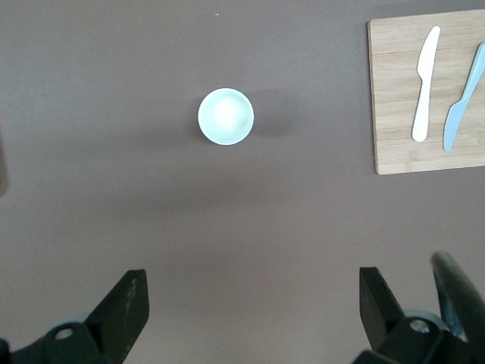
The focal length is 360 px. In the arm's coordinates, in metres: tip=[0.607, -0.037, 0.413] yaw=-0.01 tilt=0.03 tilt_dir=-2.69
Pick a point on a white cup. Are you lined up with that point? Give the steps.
White cup: pixel (225, 112)
Where the gripper would land: (274, 146)
Offset right in the image ≈ -0.067 m
Offset up in the image ≈ 0.057 m
Image right, in the arm's axes = (cos(yaw), sin(yaw)) = (cos(-0.01), sin(-0.01)) = (1.000, -0.010)
Image up, in the arm's axes = (-sin(yaw), cos(yaw)) = (0.010, 1.000)
Move = offset right * image right + offset up * image up = -0.067 * (1.000, -0.010) + 0.057 * (0.010, 1.000) = (-0.066, 0.058) m
Target = tip + move = (0.607, -0.037) + (-0.066, 0.058) = (0.541, 0.021) m
Length of the move = sqrt((-0.066)^2 + 0.058^2) = 0.088 m
Lined up (within 0.02 m)? 0.088 >= 0.02, so no
